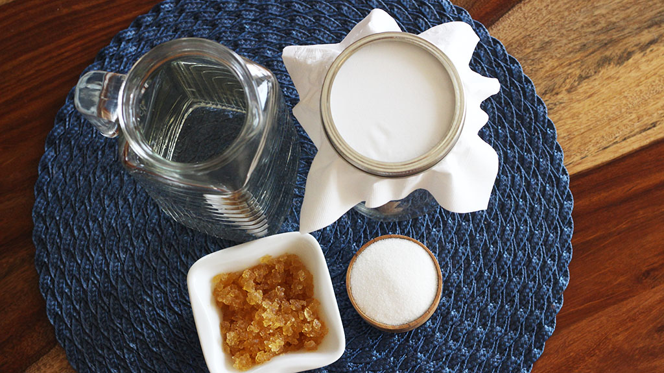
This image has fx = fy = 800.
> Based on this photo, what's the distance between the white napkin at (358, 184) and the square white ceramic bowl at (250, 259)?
0.119 m
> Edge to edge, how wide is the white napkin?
0.113 m
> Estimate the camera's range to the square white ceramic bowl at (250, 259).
0.552 m
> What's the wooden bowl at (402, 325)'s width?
0.067 m
